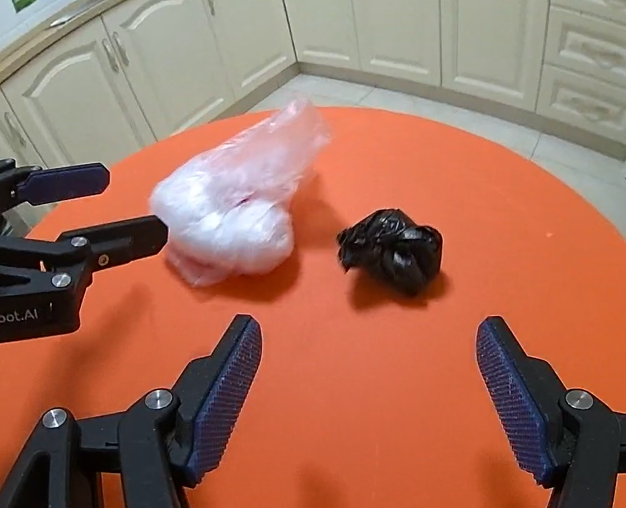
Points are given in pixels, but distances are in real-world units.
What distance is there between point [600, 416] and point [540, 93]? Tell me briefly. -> roughly 145.0 centimetres
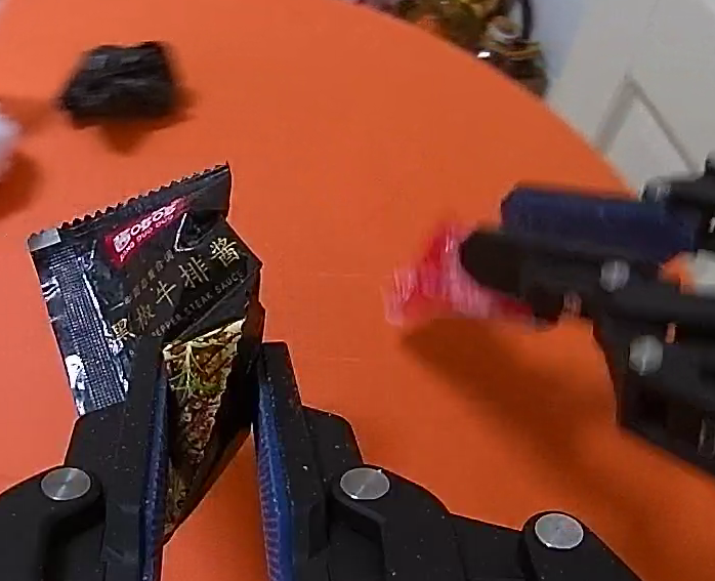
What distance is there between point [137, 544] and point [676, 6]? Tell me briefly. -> roughly 69.1 centimetres
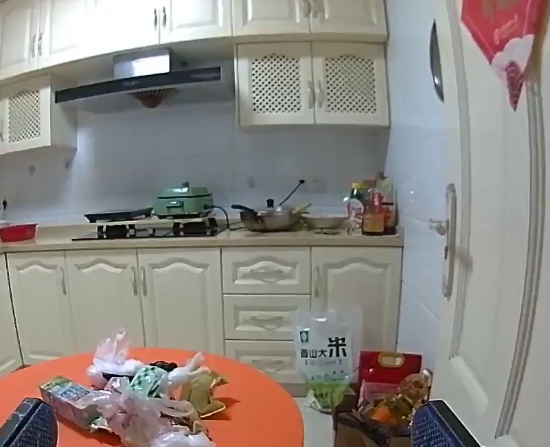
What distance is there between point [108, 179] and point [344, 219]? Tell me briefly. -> roughly 143.4 centimetres
